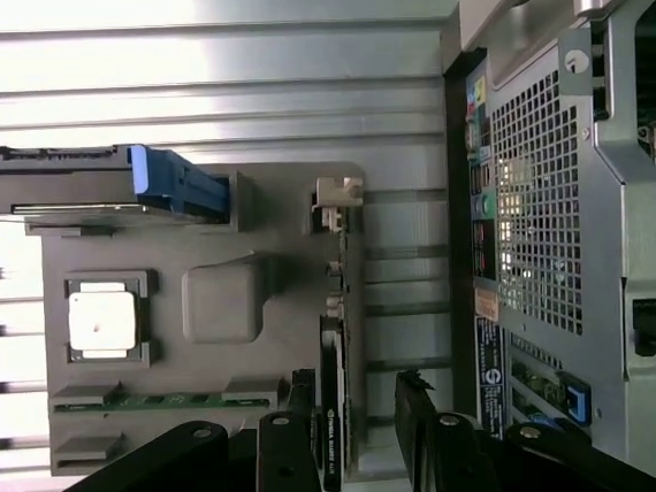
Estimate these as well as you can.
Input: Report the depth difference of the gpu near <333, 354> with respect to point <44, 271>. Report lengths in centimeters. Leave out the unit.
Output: -6.9
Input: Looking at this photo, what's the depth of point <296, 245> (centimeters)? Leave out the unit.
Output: 31.2
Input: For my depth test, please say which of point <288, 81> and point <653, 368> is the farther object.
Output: point <288, 81>
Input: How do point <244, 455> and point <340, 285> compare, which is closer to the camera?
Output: point <244, 455>
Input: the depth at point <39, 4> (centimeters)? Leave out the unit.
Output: 31.2
